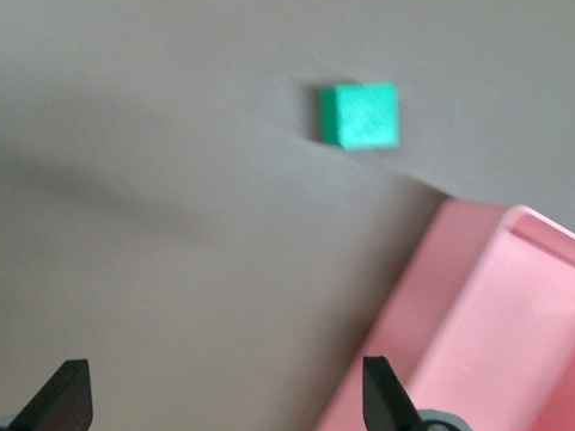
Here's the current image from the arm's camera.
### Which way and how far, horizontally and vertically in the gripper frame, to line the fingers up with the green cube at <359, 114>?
9.3cm to the right and 10.1cm up

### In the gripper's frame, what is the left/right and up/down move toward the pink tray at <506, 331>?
27.2cm to the right and 11.6cm down

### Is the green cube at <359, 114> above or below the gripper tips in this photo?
Above

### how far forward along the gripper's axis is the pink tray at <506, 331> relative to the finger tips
30.0cm

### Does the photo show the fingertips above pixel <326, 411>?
Yes

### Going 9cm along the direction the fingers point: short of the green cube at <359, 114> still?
Yes

